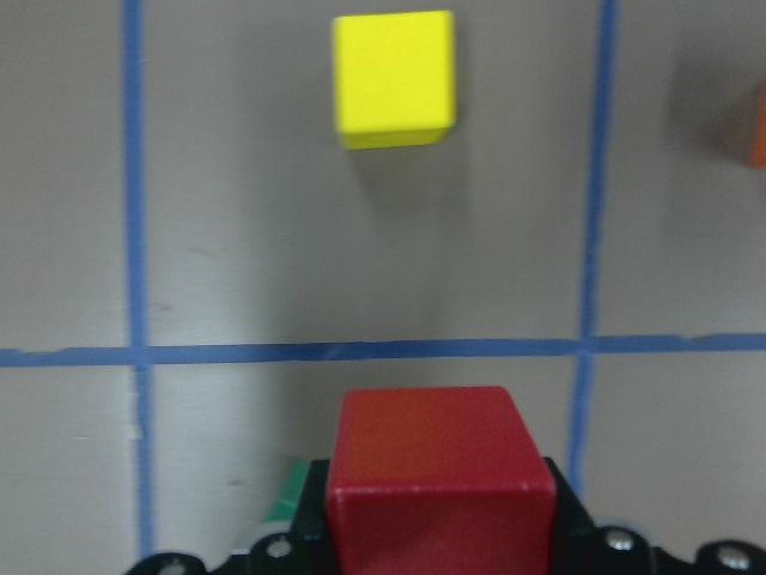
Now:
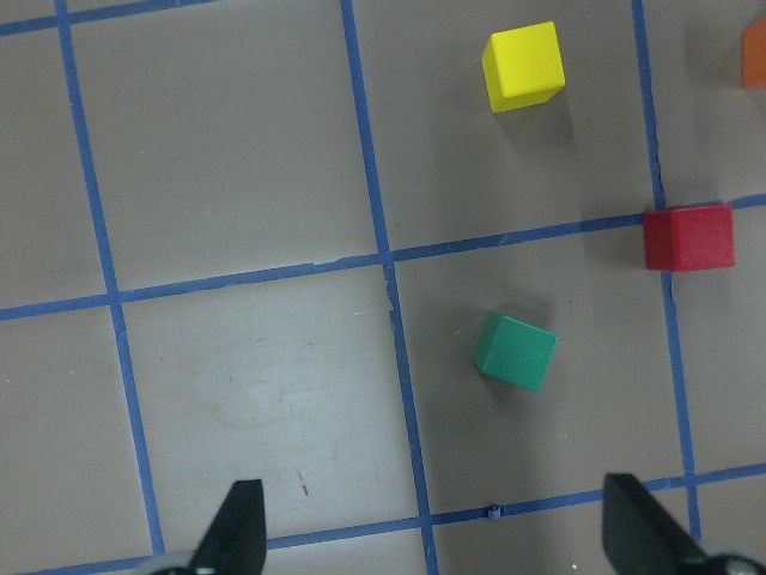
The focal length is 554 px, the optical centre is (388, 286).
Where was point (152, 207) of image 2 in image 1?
out of view
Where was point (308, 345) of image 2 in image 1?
out of view
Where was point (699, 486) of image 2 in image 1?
out of view
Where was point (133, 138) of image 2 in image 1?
out of view
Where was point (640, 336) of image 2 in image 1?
hidden
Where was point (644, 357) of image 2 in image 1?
hidden
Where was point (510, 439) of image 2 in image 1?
out of view
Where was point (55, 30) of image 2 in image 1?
out of view
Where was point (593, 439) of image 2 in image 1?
out of view
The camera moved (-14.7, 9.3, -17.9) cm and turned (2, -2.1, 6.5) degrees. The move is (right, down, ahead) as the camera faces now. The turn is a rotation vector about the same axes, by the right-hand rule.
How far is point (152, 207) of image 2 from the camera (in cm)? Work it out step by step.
In image 1: out of view, so can't triangulate
Depth by eye ≈ 48.0 cm
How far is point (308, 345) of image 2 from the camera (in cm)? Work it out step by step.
In image 1: out of view, so can't triangulate
Depth by eye ≈ 49.0 cm
